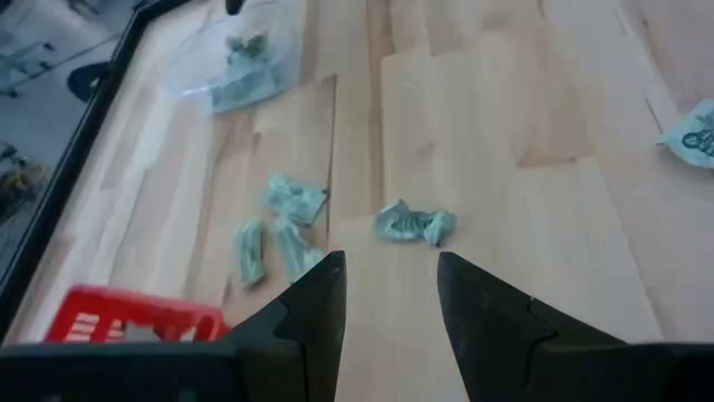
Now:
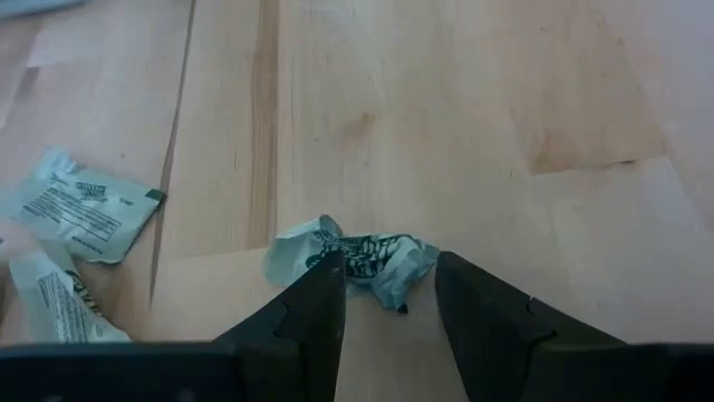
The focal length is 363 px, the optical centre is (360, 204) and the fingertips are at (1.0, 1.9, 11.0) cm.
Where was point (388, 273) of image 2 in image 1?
[431, 228]
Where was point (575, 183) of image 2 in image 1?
[540, 173]
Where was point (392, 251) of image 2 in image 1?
[433, 218]
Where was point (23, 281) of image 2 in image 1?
[273, 231]
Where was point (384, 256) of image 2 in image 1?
[430, 220]
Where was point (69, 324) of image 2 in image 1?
[295, 248]
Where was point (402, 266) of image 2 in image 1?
[438, 224]
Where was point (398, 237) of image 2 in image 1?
[436, 211]
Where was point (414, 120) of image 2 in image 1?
[454, 144]
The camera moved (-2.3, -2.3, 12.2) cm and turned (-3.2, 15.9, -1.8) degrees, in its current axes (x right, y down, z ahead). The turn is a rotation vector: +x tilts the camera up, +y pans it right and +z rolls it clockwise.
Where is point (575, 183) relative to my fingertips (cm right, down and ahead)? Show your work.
In image 1: (540, 173)
Lens distortion: small
With the camera's turn undone = (540, 173) rotated by (3.2, -15.9, 1.8) degrees = (429, 160)
Disparity in x = 429 - 575 = -146 px
Pixels from centre = 429 - 360 = 69 px
Depth = (focal length * move right - pixels from centre * move ahead) / disparity = (363 * (-2.3) - 69 * 12.2) / (-146) = (-834.9 - 841.8) / (-146) = -1676.7 / (-146) = 11.5 cm
Right of the camera = (x - centre x) * depth / focal length = (575 - 360) * 11.5 / 363 = 6.8 cm
Down from the camera = (y - centre y) * depth / focal length = (183 - 204) * 11.5 / 363 = -0.7 cm
Offset = (right, down, depth) - fingertips = (6.8, -0.7, 11.5) - (1.0, 1.9, 11.0) = (5.8, -2.6, 0.5) cm
Between the fingers? no
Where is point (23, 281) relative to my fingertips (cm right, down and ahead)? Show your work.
In image 1: (273, 231)
Lens distortion: small
With the camera's turn undone = (273, 231) rotated by (3.2, -15.9, 1.8) degrees = (155, 208)
Disparity in x = 155 - 23 = 132 px
Pixels from centre = 155 - 360 = -205 px
Depth = (focal length * move right - pixels from centre * move ahead) / disparity = (363 * (-2.3) - (-205) * 12.2) / 132 = (-834.9 - (-2501)) / 132 = 1666.1 / 132 = 12.6 cm
Right of the camera = (x - centre x) * depth / focal length = (23 - 360) * 12.6 / 363 = -11.7 cm
Down from the camera = (y - centre y) * depth / focal length = (281 - 204) * 12.6 / 363 = 2.7 cm
Offset = (right, down, depth) - fingertips = (-11.7, 2.7, 12.6) - (1.0, 1.9, 11.0) = (-12.7, 0.8, 1.6) cm
Between the fingers? no
